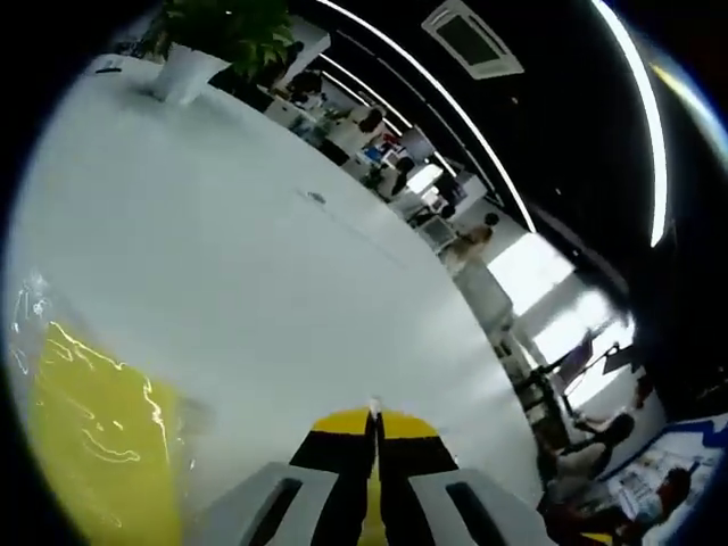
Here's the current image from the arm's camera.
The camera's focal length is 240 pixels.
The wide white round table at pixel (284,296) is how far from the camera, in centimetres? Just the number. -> 20.4
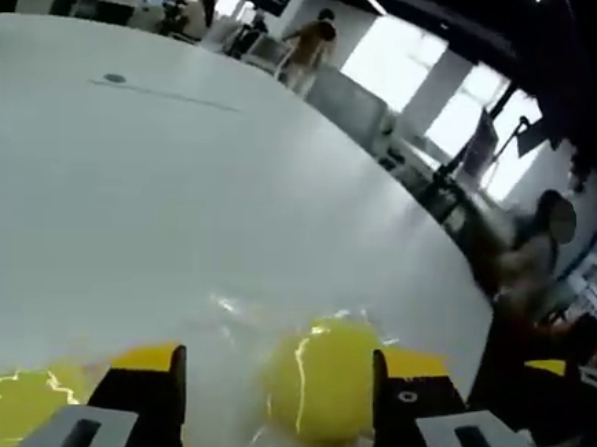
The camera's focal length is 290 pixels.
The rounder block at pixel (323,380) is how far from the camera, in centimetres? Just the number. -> 13.5
